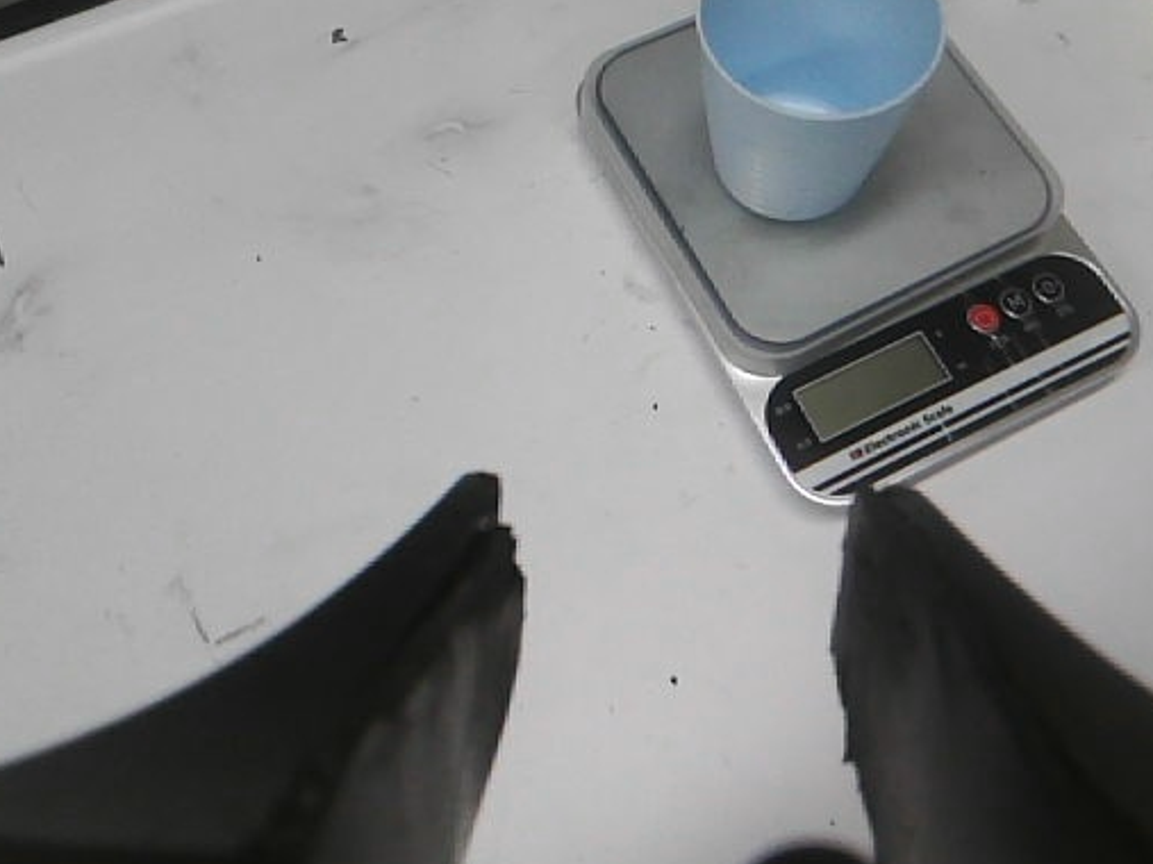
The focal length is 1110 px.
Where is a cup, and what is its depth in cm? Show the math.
Position in the image: (819, 21)
Endpoints: (701, 3), (899, 124)
Size in the image = sqrt((899 - 701)**2 + (124 - 3)**2) = 232 px
True size ~ 7.2 cm
Distance = focal length * true size / size in the image = 1110 * 7.2 / 232 = 34.4 cm
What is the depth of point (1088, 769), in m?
0.07
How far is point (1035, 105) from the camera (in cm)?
47.8
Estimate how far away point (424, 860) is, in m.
0.09
